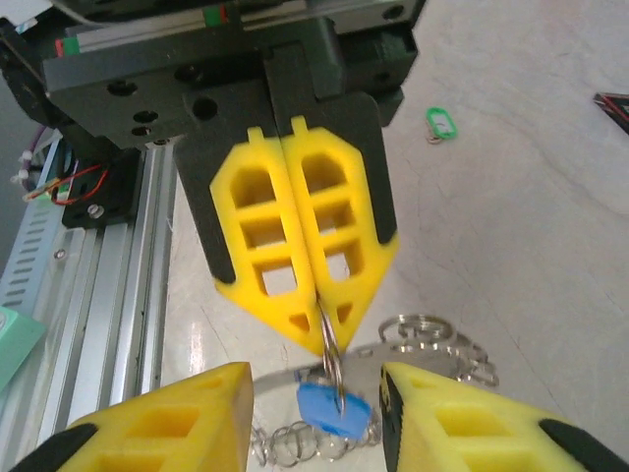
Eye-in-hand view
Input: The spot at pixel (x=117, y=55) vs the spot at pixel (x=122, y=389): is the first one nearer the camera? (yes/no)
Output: Yes.
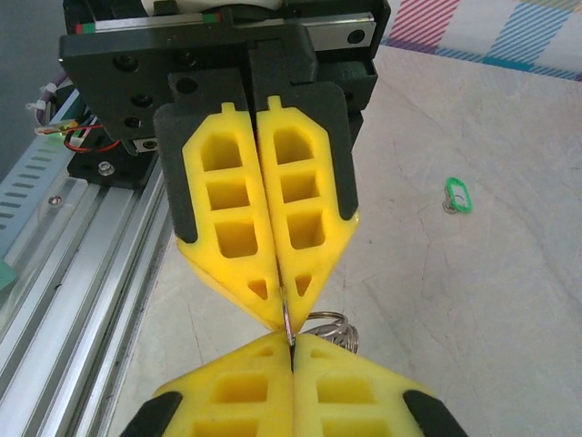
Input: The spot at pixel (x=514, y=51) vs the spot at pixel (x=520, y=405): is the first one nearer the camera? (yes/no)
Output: No.
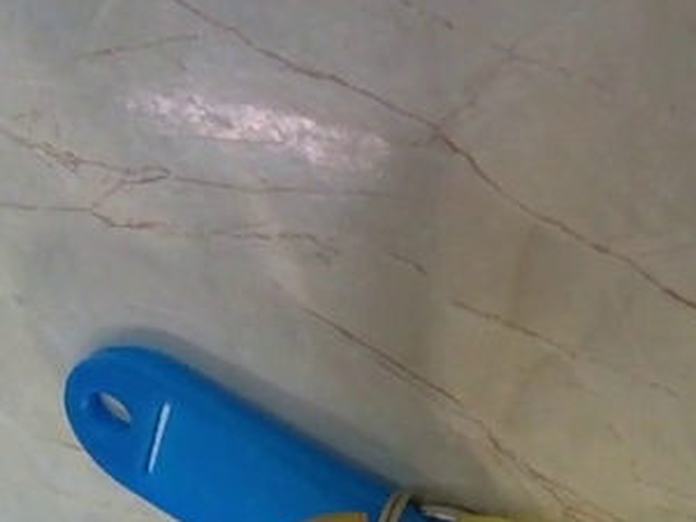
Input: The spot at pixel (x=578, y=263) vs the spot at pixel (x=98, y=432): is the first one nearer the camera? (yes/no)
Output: Yes.
